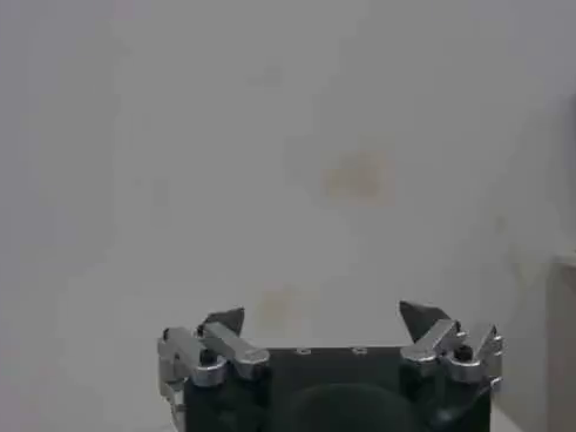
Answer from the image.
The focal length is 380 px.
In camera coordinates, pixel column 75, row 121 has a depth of 22 inches.
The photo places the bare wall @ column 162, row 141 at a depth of 22 inches.
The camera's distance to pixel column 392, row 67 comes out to 23 inches.
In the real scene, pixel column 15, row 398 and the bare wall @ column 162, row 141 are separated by 17 inches, point to point.
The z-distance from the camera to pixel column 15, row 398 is 22 inches.
